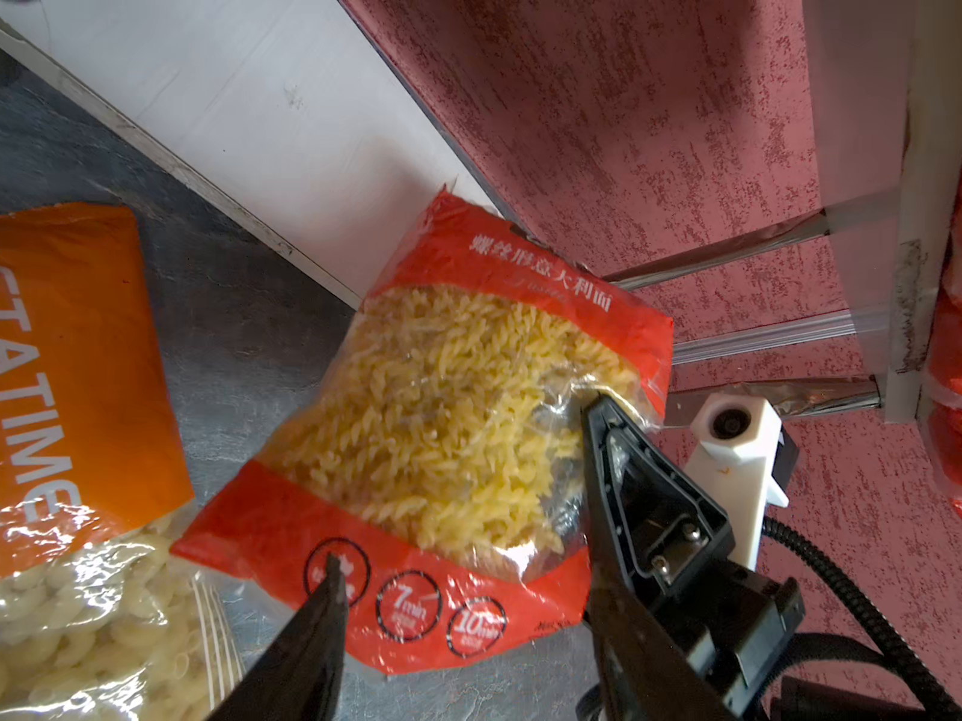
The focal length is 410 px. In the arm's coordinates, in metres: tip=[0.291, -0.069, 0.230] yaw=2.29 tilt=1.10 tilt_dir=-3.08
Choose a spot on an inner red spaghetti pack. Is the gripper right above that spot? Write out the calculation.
Inner red spaghetti pack: at (423, 476)
Spot straight below the gripper: (301, 564)
Gap right in the image ~ 0.032 m
Gap up in the image ~ 0.027 m
Image right, in the arm's axes = (cos(yaw), sin(yaw)) = (cos(2.29), sin(2.29)) = (-0.659, 0.752)
Image up, in the arm's axes = (-sin(yaw), cos(yaw)) = (-0.752, -0.659)
Move = gap right * image right + gap up * image up = 0.032 * (-0.659, 0.752) + 0.027 * (-0.752, -0.659) = (-0.041, 0.006) m
Target = tip + move = (0.291, -0.069) + (-0.041, 0.006) = (0.250, -0.063) m
Distance to move = sqrt((-0.041)**2 + 0.006**2) = 0.041 m
Lined up (within 0.02 m)? 0.041 >= 0.02, so no
